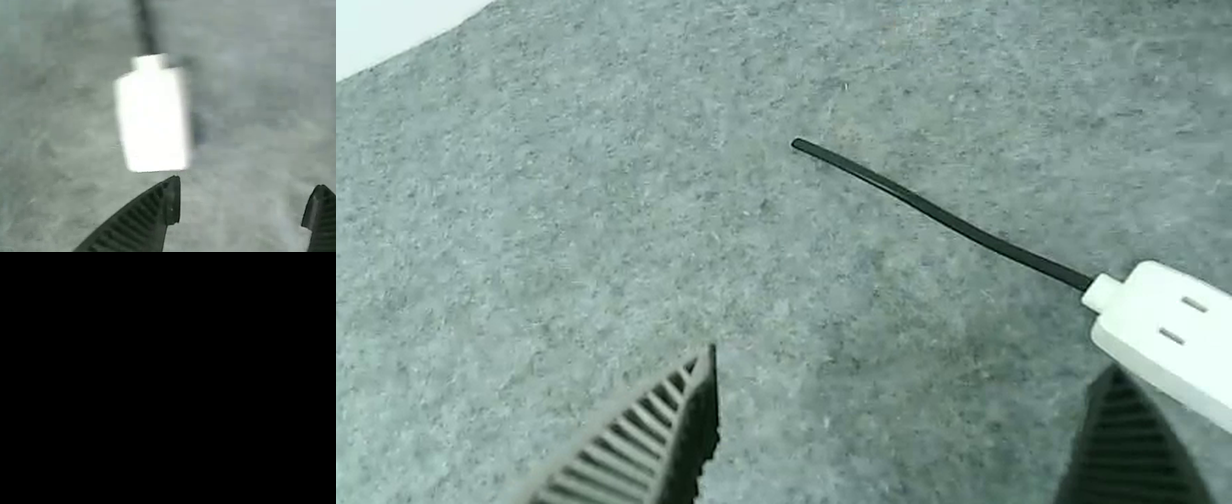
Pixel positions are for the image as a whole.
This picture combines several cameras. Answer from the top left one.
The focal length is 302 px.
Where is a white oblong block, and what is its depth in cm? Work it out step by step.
Location: (153, 116)
Edge pixels: (148, 55), (156, 171)
Apparent size = √((156 - 148)² + (171 - 55)²) = 116 px
True size ≈ 5.6 cm
Depth = focal length × true size / apparent size = 302 × 5.6 / 116 = 14.6 cm
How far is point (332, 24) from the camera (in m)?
0.143
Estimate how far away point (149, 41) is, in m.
0.146
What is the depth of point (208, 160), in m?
0.170
